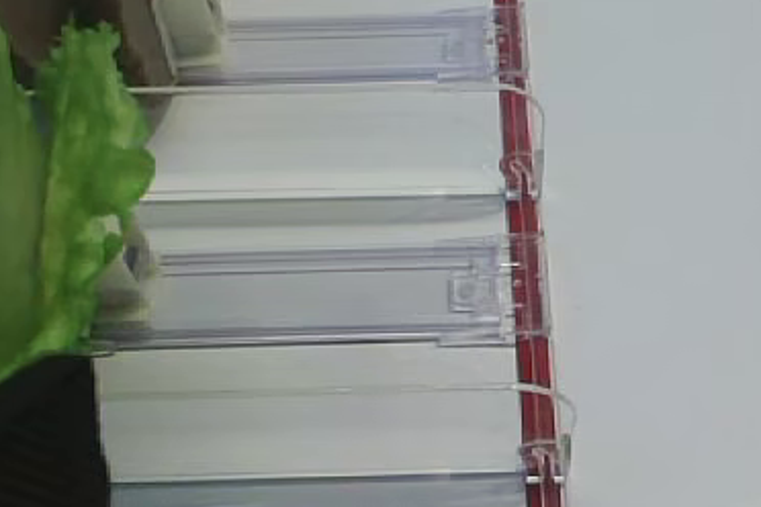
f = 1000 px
Side offset from my fingertips to the red strip near (516,180)? Round it.
Answer: 2 cm right.
How far does the hand need to go straight ahead to be even with the red strip near (516,180)? Round it.
Answer: 23 cm.
